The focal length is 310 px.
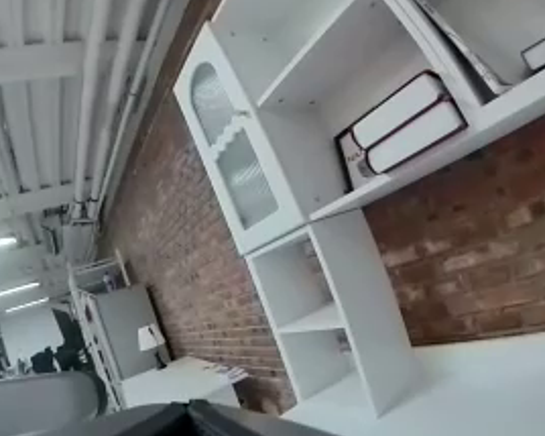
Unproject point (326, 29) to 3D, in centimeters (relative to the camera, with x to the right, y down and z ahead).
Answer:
(12.3, -38.1, 59.8)

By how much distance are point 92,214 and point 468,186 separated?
3.423 m

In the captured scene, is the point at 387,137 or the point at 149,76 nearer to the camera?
the point at 387,137

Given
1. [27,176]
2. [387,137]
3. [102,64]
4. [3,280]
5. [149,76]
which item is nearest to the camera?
[387,137]

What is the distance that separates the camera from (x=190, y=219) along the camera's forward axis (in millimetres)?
1837

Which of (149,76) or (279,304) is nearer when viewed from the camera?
(279,304)

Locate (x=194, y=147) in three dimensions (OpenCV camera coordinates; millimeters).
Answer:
(-419, -394, 1644)

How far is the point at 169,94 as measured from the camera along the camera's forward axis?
5.642ft

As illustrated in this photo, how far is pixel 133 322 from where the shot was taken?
7.842 feet

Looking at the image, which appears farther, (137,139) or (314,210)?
(137,139)

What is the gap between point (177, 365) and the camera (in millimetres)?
2029

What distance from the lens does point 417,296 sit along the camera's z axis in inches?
34.96

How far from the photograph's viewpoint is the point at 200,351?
6.940 feet

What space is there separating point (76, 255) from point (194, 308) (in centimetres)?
316.0

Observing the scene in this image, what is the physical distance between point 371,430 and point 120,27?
2063 mm

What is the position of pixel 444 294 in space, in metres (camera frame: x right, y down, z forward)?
(0.487, 0.201, 0.828)

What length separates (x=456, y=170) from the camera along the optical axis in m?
0.759

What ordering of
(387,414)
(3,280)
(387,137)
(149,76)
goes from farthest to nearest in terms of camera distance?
(3,280)
(149,76)
(387,414)
(387,137)

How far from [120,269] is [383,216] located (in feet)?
9.811

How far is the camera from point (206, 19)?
133.0cm

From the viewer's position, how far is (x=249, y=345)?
162.1 centimetres

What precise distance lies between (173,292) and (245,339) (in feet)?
2.822

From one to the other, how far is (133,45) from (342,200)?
57.00 inches
